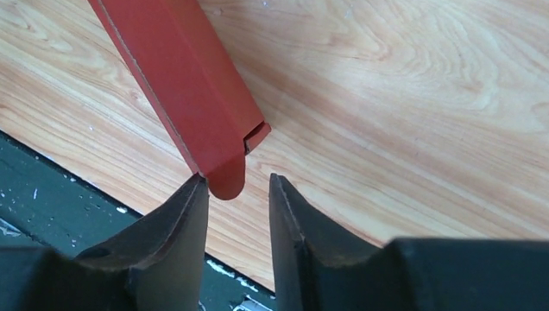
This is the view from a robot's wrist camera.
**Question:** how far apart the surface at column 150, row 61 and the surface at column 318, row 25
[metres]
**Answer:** 0.109 m

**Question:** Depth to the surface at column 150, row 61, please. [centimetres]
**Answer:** 13.0 cm

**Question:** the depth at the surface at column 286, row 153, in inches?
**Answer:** 8.9 in

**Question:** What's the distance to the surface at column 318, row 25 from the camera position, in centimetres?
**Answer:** 20.5 cm

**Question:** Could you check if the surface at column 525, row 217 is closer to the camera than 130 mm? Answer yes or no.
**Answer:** No

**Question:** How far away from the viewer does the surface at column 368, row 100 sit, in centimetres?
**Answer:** 21.2 cm

